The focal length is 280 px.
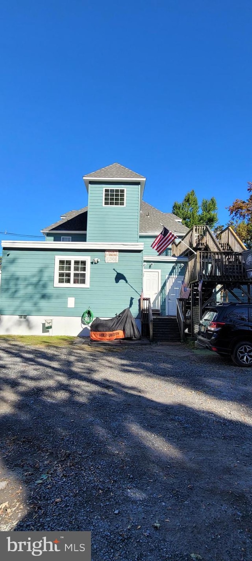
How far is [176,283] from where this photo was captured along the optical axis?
15.4 metres

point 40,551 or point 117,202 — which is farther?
point 117,202

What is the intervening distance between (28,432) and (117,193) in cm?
1412

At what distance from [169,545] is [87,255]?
11.7 meters

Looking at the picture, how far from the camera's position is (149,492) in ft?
8.09

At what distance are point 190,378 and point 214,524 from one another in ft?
13.7

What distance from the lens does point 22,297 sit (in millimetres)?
12938

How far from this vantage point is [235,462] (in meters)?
2.98

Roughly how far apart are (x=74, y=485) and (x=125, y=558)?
33.0 inches

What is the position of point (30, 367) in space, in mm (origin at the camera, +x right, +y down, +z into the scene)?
(-2338, 2121, 6926)

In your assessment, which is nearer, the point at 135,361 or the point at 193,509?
the point at 193,509

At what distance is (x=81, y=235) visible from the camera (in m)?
18.8

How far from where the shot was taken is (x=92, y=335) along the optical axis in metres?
11.2

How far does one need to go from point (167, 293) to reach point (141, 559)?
13792 mm

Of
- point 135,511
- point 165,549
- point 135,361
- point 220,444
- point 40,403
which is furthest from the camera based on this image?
point 135,361

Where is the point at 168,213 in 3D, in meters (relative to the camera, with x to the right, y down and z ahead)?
(3.73, -5.81, 24.72)

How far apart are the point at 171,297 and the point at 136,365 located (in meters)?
8.41

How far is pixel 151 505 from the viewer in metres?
2.30

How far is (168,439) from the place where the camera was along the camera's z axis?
11.3ft

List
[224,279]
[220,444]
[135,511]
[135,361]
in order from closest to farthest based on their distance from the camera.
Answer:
[135,511] < [220,444] < [135,361] < [224,279]

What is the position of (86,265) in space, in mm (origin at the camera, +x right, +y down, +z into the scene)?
(-1843, -672, 13047)

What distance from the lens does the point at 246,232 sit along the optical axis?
27.6 meters

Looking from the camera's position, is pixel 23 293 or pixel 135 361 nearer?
pixel 135 361
